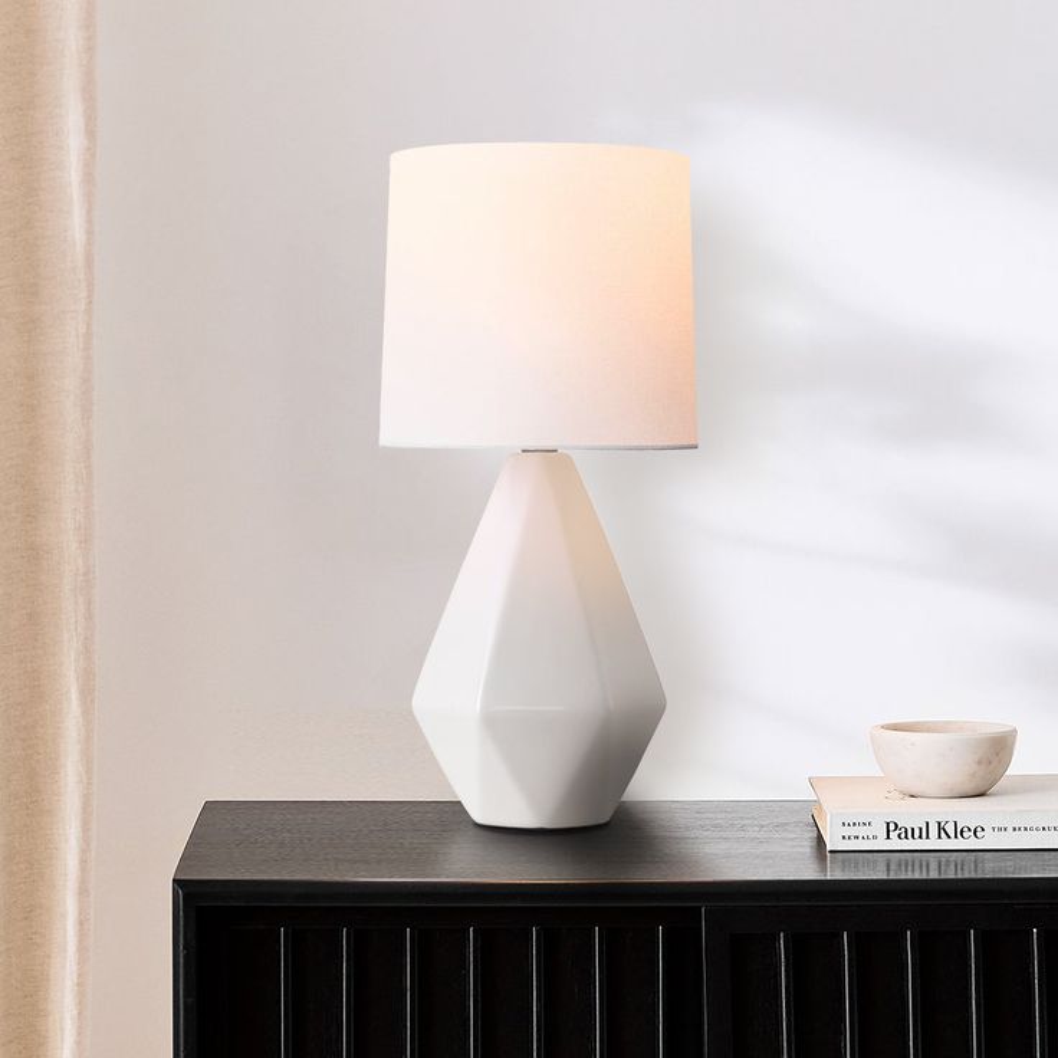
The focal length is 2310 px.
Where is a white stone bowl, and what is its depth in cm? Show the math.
Position in the image: (943, 756)
Opposite edges: (874, 755), (1012, 755)
Span in pixels = 1012 - 874 = 138 px
True span: about 10.7 cm
Distance from the camera = focal length * true span / span in pixels = 2310 * 10.7 / 138 = 179.1 cm
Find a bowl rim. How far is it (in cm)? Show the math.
Position in the image: (946, 728)
Opposite edges: (871, 728), (1017, 729)
Span in pixels = sqrt((1017 - 871)^2 + (729 - 728)^2) = 146 px
True span: about 11.8 cm
Distance from the camera = focal length * true span / span in pixels = 2310 * 11.8 / 146 = 186.7 cm
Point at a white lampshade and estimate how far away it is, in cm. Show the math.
Position in the image: (538, 299)
Opposite edges: (385, 282), (690, 314)
Span in pixels = sqrt((690 - 385)^2 + (314 - 282)^2) = 307 px
True span: about 23.0 cm
Distance from the camera = focal length * true span / span in pixels = 2310 * 23.0 / 307 = 173.1 cm
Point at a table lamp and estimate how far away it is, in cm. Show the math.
Position in the image: (541, 380)
Opposite edges: (535, 144), (541, 822)
Span in pixels = sqrt((541 - 535)^2 + (822 - 144)^2) = 678 px
True span: about 51.6 cm
Distance from the camera = focal length * true span / span in pixels = 2310 * 51.6 / 678 = 175.8 cm
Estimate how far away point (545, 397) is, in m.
1.723
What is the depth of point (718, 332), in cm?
205.4
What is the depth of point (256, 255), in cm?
205.5
